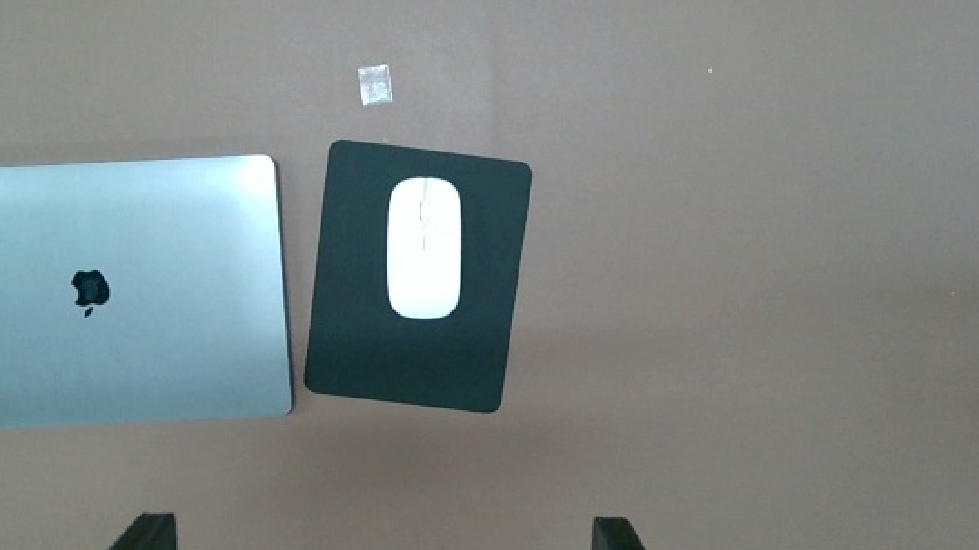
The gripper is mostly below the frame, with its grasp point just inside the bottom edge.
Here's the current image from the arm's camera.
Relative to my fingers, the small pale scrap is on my left.
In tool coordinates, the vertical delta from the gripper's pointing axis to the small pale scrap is 0.176 m up.
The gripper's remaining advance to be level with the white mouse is 0.407 m.
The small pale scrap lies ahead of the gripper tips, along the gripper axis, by 0.405 m.
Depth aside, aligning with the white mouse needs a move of 0.003 m right and 0.047 m up.
